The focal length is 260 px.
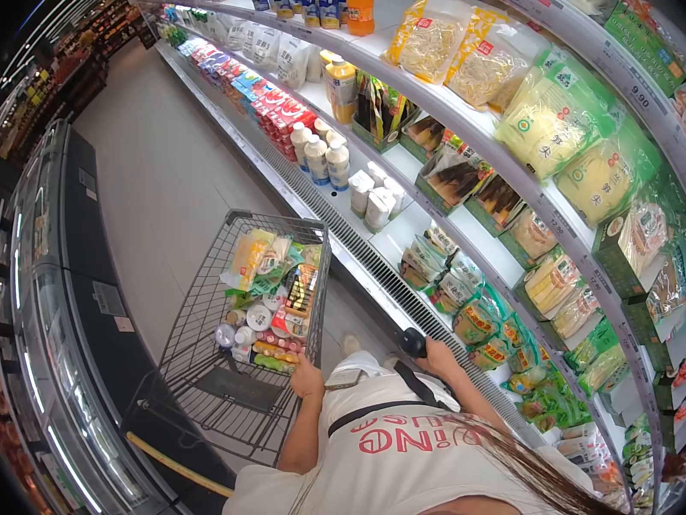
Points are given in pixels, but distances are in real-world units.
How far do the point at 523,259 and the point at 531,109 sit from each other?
44.8 centimetres

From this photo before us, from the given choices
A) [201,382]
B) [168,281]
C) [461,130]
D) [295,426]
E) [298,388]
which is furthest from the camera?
[168,281]

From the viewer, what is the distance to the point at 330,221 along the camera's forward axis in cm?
113.6

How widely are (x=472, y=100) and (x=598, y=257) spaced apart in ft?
1.179

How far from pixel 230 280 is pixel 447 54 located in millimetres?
918

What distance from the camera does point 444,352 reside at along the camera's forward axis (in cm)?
53.3

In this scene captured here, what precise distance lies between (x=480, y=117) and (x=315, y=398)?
0.679 meters

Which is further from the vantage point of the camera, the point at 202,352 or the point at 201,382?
the point at 202,352

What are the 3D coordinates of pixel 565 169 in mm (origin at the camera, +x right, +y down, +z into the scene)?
(370, -149, 304)

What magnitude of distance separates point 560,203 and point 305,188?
1013 millimetres

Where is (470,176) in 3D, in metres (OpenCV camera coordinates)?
(0.290, -0.187, 0.536)

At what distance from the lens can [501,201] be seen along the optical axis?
58.4cm

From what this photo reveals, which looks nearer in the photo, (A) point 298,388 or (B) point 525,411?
(A) point 298,388

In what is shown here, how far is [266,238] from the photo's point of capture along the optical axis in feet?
3.036

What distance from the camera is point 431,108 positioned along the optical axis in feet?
1.402

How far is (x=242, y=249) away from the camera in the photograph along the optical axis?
0.912 meters

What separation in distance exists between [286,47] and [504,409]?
5.648ft

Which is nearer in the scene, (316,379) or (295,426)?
(295,426)

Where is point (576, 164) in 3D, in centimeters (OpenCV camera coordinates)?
(38.1, -15.5, 28.4)

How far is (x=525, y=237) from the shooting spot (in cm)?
58.6

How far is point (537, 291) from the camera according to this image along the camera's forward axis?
1.846 ft

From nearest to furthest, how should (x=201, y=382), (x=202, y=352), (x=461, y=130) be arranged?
(x=461, y=130) → (x=201, y=382) → (x=202, y=352)

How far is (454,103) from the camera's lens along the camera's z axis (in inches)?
15.36
